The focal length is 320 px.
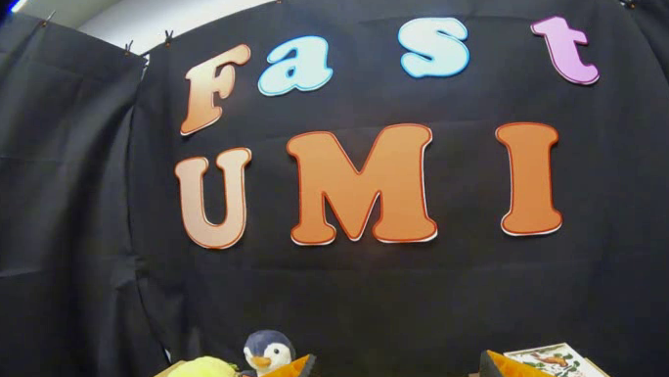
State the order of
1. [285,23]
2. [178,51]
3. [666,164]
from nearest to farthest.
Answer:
[666,164]
[285,23]
[178,51]

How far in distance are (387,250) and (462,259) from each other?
180mm

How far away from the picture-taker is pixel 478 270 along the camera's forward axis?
26.39 inches

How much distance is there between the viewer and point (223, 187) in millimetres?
921

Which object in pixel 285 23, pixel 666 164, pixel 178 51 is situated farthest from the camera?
pixel 178 51

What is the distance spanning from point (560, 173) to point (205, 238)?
100.8 cm

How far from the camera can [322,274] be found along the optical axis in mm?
782

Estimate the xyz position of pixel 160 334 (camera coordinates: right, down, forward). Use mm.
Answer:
(-680, 573, 951)

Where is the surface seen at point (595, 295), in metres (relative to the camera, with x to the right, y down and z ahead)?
(0.653, 0.295, 0.571)

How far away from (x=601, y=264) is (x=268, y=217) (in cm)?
89.3

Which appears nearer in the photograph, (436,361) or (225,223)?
(436,361)

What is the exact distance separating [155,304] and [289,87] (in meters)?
0.95

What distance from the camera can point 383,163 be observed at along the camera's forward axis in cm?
76.6

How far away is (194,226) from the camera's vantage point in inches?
37.19

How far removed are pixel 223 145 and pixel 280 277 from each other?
0.48 m

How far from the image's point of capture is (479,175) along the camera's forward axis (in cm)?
69.8

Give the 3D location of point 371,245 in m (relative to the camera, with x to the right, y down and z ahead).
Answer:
(0.086, 0.155, 0.755)

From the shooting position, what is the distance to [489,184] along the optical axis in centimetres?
68.8

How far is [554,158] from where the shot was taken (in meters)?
0.65

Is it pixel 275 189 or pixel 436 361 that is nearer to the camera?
pixel 436 361

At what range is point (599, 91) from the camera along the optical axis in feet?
2.06

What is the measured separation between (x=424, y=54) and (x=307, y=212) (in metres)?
0.58

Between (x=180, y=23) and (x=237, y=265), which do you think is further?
(x=180, y=23)
